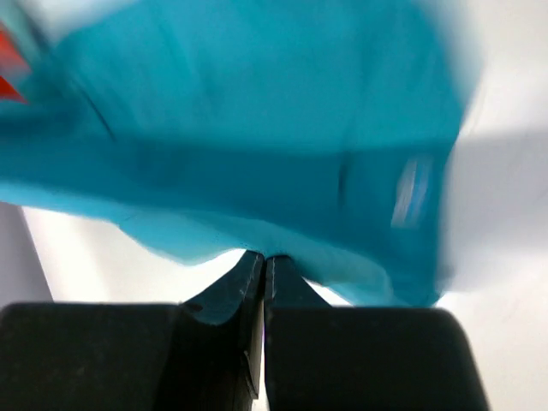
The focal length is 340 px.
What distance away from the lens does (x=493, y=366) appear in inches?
11.04

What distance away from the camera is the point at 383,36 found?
0.844 feet

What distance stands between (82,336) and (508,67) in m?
0.29

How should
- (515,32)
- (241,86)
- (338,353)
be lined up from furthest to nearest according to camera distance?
(241,86) > (515,32) > (338,353)

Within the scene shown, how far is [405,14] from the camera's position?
249mm

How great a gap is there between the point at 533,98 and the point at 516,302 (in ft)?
0.51

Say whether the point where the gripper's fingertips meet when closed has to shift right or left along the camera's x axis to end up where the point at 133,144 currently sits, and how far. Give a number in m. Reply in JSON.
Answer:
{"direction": "left", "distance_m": 0.150}

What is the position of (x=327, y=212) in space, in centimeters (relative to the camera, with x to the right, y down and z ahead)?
(4.1, 0.9, 30.5)

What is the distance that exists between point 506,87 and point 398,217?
0.12m

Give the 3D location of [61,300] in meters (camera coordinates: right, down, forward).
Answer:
(-0.464, 0.204, 0.699)

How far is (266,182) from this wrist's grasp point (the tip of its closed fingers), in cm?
17.1

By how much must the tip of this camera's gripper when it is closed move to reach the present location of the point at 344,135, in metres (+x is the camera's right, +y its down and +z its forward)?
(0.060, -0.077, 0.139)

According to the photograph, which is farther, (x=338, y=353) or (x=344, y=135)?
(x=344, y=135)

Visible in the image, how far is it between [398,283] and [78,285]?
0.61 metres

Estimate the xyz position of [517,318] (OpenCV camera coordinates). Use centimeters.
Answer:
(18.7, 9.2, 26.3)

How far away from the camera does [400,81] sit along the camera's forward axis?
0.26 metres

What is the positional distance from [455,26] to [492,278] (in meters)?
0.19

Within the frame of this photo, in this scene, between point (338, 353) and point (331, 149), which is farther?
point (331, 149)

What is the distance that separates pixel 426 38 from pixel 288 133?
0.431ft

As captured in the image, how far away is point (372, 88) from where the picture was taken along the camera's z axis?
0.885ft

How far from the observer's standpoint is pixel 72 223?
0.60 m

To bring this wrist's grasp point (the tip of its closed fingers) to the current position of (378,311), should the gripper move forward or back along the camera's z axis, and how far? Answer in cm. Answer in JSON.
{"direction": "back", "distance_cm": 11.6}

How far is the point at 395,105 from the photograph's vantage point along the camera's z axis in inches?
10.54

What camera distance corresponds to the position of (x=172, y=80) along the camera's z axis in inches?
13.10

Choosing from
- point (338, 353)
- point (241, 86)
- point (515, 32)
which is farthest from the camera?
point (241, 86)

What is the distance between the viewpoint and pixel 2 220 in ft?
2.26

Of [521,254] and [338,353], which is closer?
[338,353]
